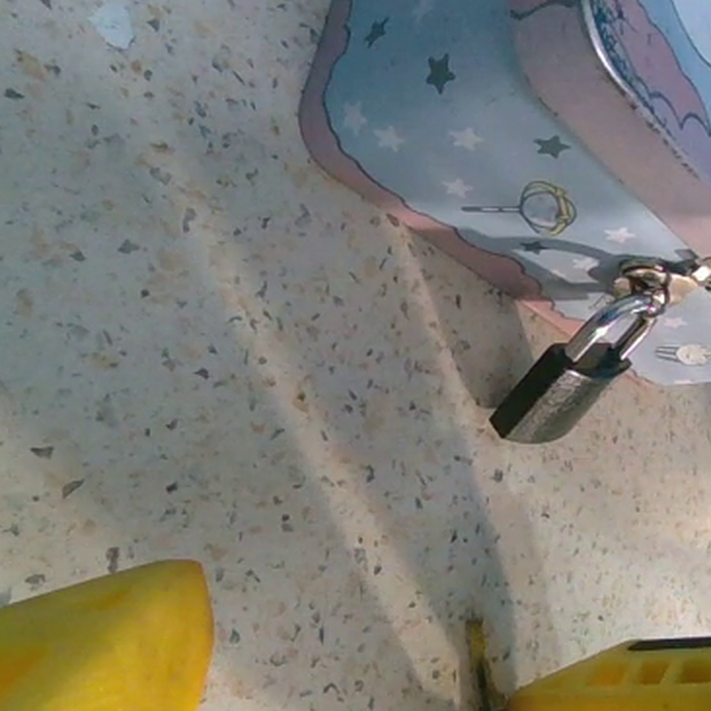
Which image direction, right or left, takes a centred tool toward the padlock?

Right.

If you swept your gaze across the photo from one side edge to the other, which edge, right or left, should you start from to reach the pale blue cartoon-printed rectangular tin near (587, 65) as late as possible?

Left.

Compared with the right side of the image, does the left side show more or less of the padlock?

Less.

